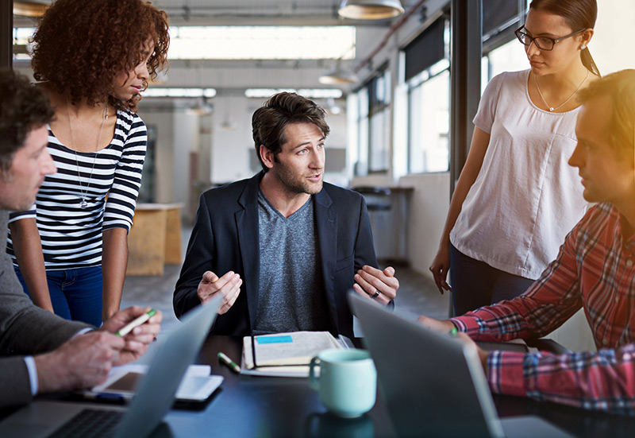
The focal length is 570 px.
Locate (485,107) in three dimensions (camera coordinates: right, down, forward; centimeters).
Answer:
(55, -37, 189)

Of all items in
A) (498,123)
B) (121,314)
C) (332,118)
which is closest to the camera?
(121,314)

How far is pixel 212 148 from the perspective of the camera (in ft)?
47.3

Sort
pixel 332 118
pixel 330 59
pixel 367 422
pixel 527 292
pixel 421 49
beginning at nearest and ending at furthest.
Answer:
pixel 367 422 < pixel 527 292 < pixel 421 49 < pixel 330 59 < pixel 332 118

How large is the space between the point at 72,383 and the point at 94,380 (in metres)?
0.03

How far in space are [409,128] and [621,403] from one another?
790 centimetres

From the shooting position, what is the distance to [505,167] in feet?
5.81

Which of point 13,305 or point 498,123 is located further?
point 498,123

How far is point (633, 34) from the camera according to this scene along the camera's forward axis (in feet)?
6.86

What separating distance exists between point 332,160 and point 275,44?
3951 millimetres

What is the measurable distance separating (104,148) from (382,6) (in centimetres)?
357

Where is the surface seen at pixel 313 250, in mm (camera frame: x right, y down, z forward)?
(-14, 101, 1877)

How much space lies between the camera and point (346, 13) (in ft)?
16.0

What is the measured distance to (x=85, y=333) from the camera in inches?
44.8

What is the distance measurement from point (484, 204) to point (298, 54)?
9.74 meters

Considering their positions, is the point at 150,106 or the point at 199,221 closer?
the point at 199,221

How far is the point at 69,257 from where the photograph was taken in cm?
169

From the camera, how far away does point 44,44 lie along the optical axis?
5.19 feet

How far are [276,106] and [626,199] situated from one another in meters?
1.17

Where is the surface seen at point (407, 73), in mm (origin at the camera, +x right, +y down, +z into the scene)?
(1296, -2089, 8266)

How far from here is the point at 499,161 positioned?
1783mm

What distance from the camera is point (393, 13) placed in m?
4.86

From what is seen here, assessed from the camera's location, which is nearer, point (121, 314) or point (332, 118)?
point (121, 314)
